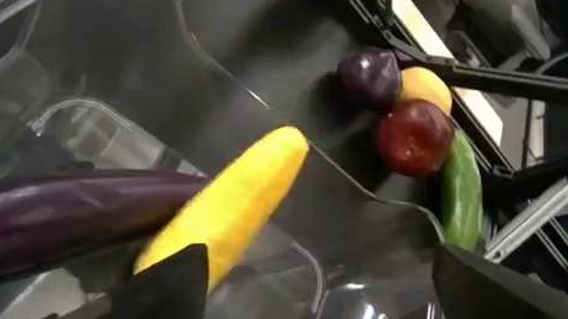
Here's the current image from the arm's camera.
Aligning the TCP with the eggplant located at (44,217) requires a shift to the left.
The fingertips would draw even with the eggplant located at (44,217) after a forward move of 71 mm.
